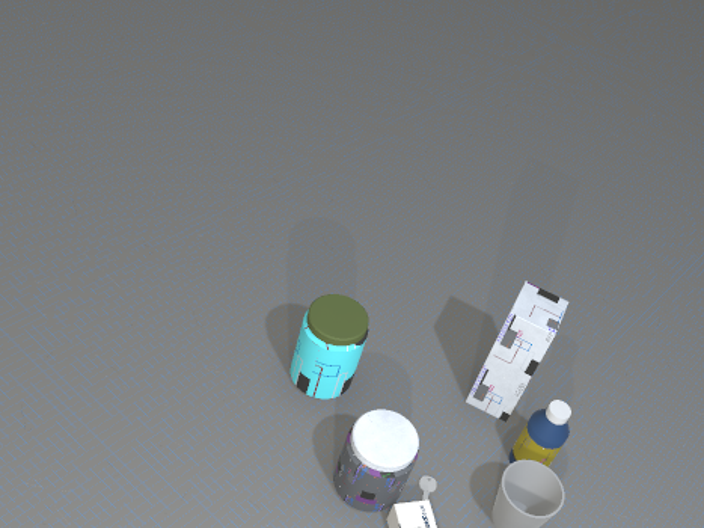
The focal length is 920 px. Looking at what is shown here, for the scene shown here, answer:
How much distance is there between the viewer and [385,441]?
3.588 feet

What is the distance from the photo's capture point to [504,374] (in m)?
1.232

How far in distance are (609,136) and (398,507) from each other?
1.055 metres

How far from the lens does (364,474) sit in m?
1.086

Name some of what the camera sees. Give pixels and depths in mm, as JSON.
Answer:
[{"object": "cup", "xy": [526, 495], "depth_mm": 1183}, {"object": "bottle", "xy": [543, 435], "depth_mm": 1167}, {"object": "jar", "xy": [376, 460], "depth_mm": 1072}]

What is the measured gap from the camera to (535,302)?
1.186 meters

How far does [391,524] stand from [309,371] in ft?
0.735

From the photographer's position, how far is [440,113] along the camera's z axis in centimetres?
178.7

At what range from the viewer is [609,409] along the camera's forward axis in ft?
4.408

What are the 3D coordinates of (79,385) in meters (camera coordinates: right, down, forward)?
(-0.339, 0.153, 1.191)

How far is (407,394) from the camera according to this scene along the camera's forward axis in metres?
1.286

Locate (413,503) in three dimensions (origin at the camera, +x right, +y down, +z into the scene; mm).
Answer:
(76, 293, 1121)

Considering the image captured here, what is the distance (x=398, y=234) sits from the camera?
151.6 centimetres
